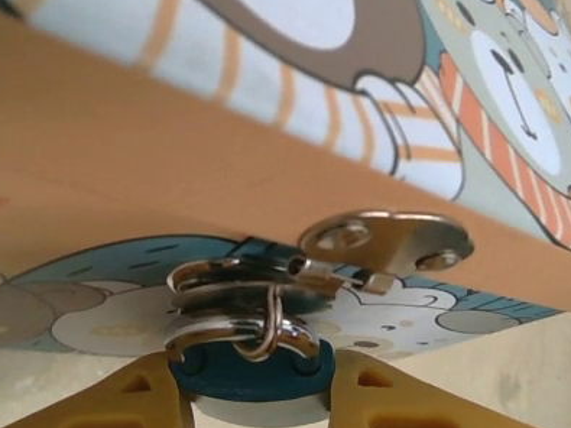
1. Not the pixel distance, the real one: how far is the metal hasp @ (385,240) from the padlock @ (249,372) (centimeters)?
Around 3.6 centimeters.
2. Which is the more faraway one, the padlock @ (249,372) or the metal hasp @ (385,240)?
The padlock.
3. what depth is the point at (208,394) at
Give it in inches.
Around 3.2 inches.
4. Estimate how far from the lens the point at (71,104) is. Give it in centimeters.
Around 3.5 centimeters.
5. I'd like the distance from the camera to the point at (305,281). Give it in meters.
Around 0.075 meters.
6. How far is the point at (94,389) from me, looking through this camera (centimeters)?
Around 8.0 centimeters.
